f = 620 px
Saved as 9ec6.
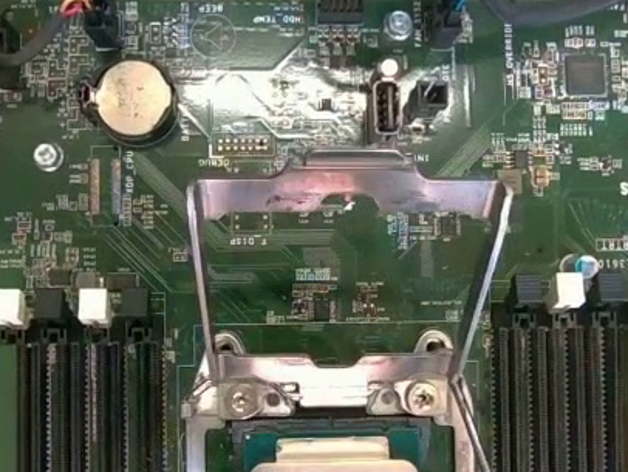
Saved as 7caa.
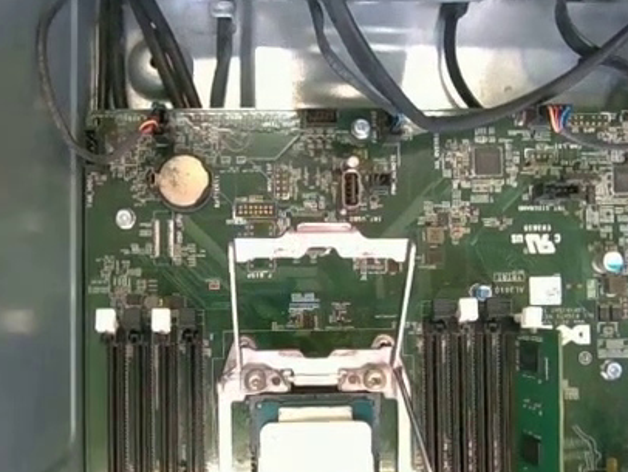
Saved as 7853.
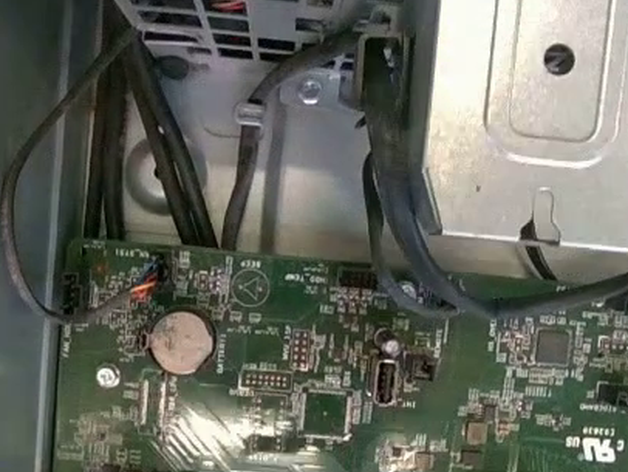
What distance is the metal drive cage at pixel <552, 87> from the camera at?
4.7 inches.

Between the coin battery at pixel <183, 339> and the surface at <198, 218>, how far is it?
1.7 inches.

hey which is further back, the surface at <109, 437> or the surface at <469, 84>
The surface at <109, 437>.

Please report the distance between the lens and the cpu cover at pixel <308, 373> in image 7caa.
9.2 inches.

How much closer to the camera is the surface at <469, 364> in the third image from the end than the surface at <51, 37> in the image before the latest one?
2.2 inches.

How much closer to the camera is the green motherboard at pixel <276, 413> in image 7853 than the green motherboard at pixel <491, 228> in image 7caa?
2.0 inches.

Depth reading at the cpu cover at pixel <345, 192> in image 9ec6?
6.5 inches.

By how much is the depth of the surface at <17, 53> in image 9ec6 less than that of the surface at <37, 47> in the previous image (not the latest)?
2.2 inches.

